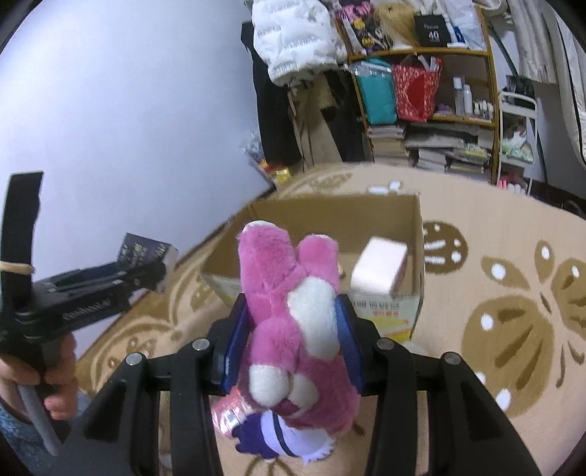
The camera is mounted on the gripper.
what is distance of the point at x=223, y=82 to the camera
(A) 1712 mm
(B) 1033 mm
B
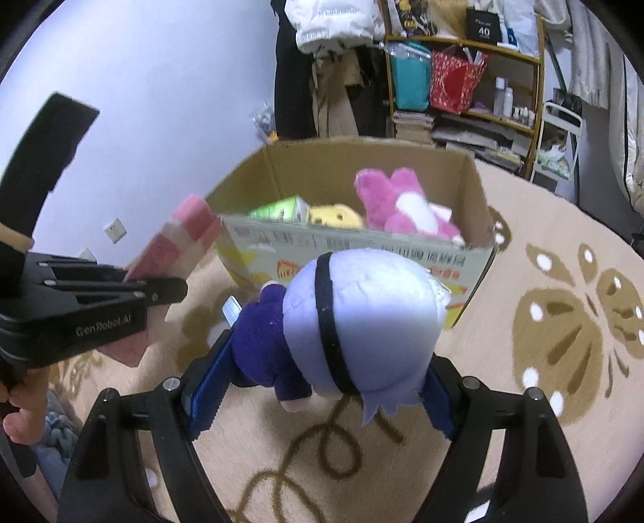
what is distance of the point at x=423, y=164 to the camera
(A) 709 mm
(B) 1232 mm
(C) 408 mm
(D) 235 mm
D
